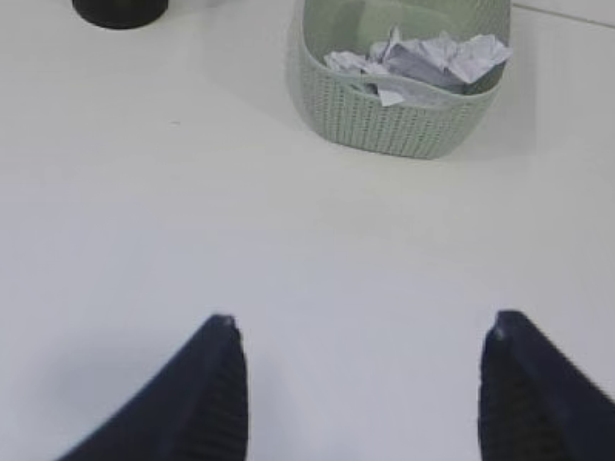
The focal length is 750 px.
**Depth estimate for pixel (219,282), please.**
~20.3 inches

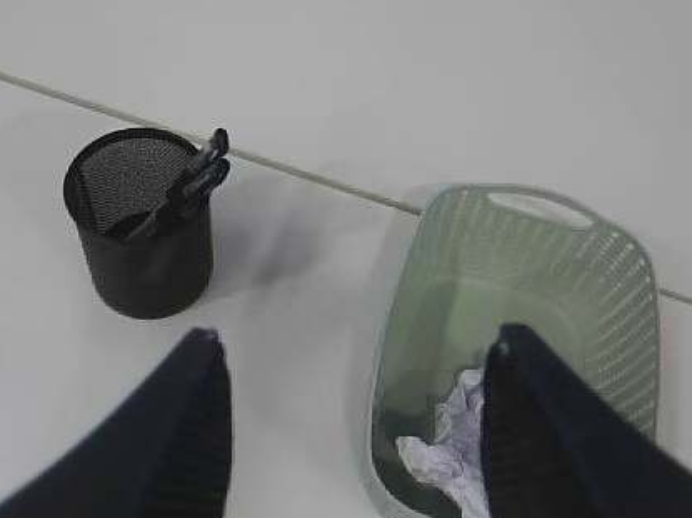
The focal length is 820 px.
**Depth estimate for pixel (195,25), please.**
~26.5 inches

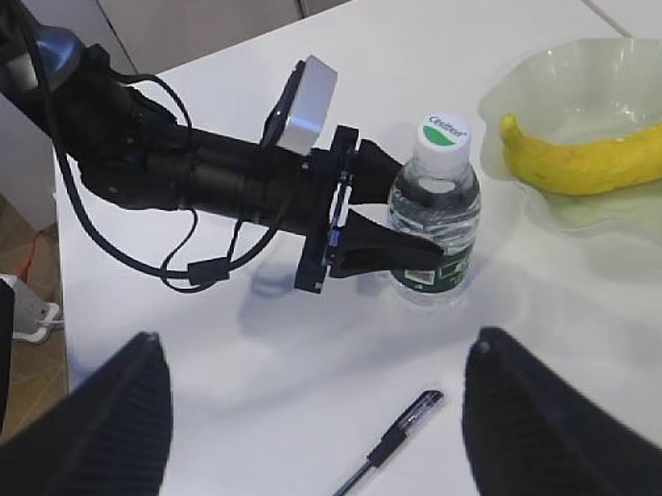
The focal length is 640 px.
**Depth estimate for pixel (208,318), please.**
~21.9 inches

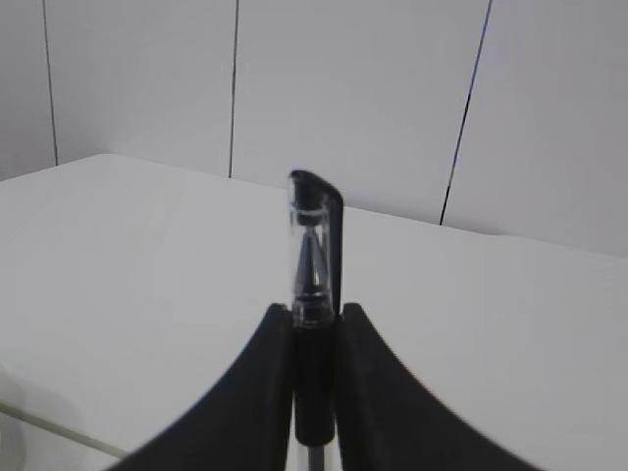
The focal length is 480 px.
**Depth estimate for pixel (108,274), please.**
~21.6 inches

